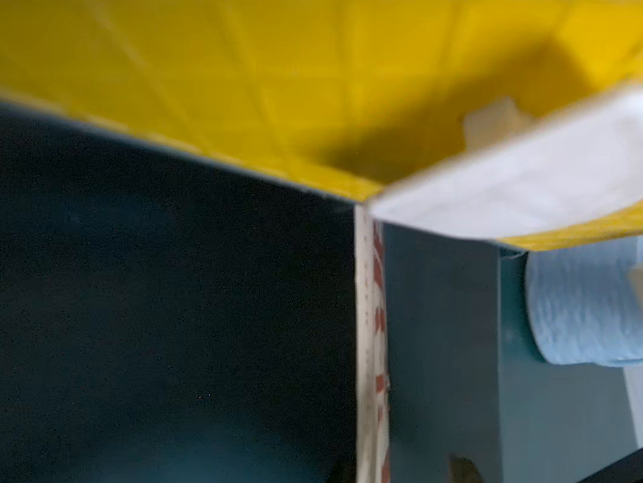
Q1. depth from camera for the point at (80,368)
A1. About 115 millimeters.

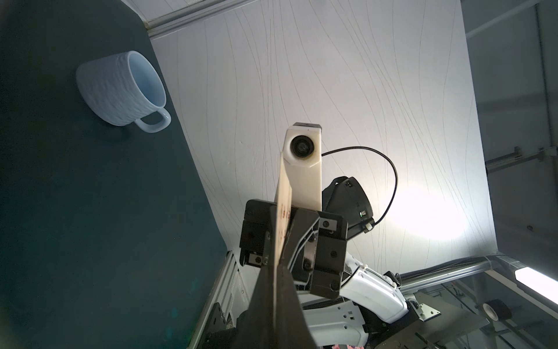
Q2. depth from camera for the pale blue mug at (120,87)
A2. About 295 millimeters.

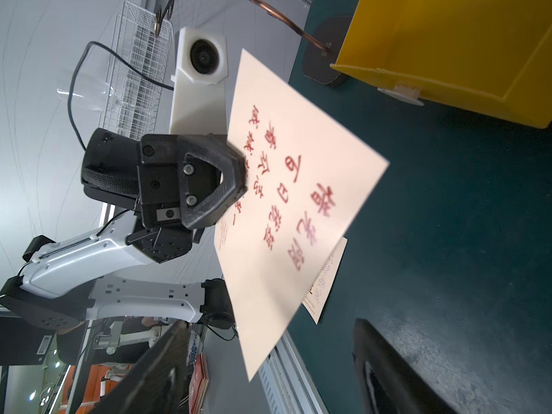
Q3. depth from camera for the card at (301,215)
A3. About 89 millimeters.

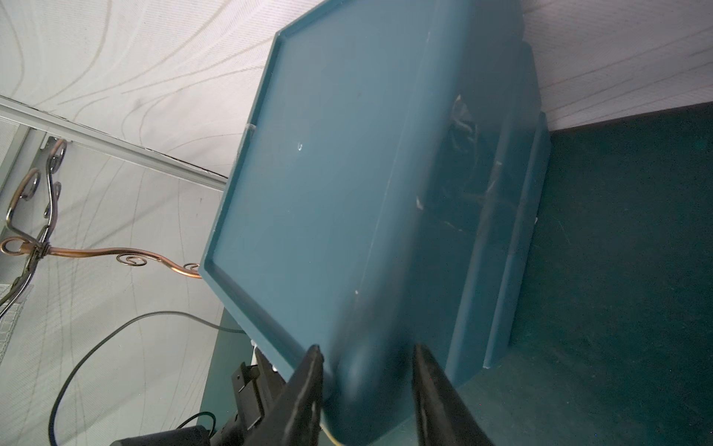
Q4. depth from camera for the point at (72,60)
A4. About 308 millimeters.

